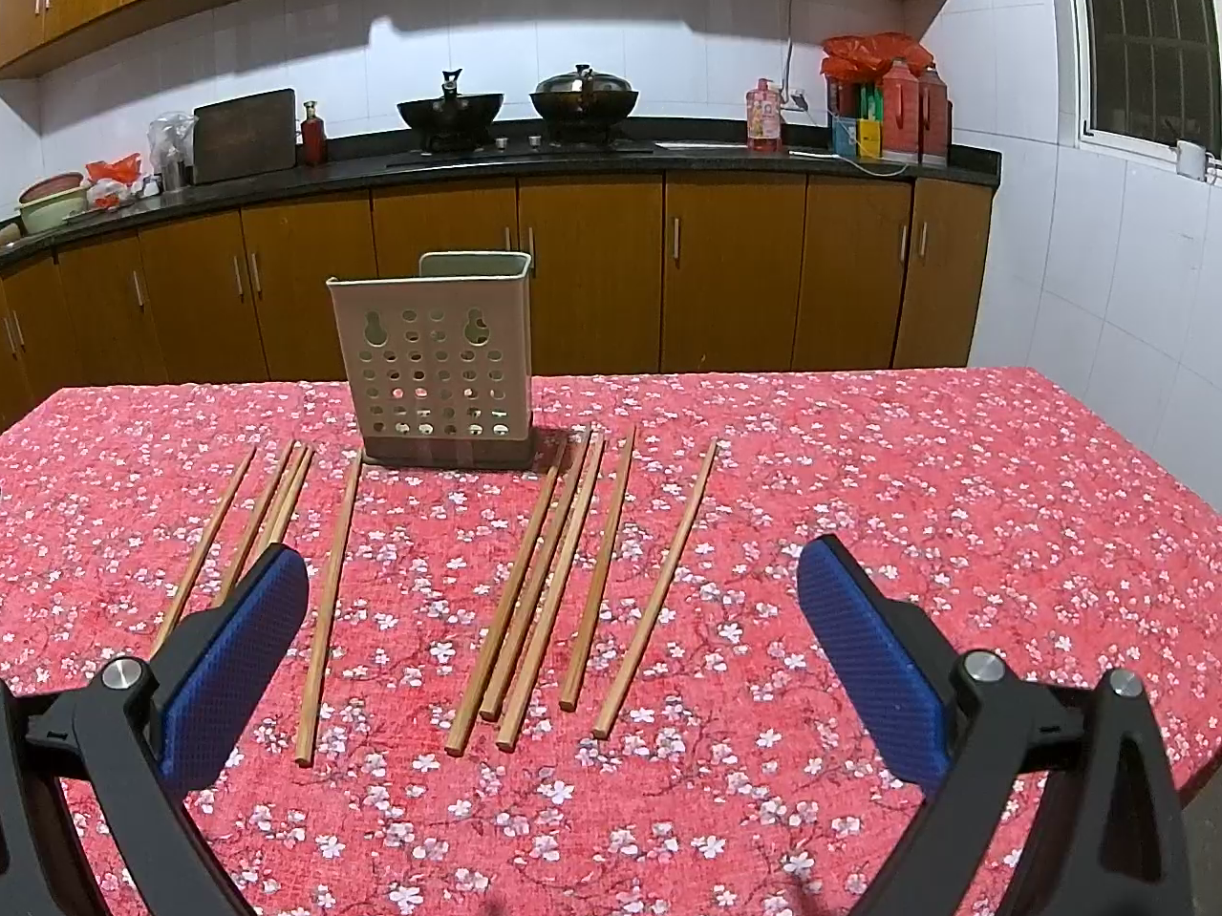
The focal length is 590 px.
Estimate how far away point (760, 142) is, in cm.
181.1
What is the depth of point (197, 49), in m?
1.614
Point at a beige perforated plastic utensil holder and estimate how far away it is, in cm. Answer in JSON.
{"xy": [436, 348], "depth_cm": 37.4}
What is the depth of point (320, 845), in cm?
16.1
